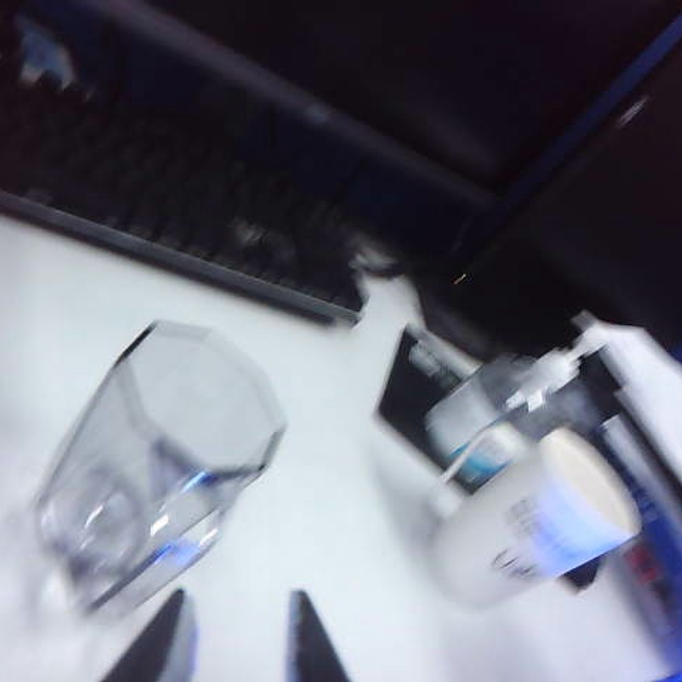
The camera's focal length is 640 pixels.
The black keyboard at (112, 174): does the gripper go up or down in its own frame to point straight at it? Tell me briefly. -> Go down.
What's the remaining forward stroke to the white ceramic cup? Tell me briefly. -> 250 mm forward.
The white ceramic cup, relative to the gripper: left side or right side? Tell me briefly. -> The answer is right.
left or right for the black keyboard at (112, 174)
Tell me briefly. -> Left, that's it.
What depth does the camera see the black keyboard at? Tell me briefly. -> Close to 477 mm.
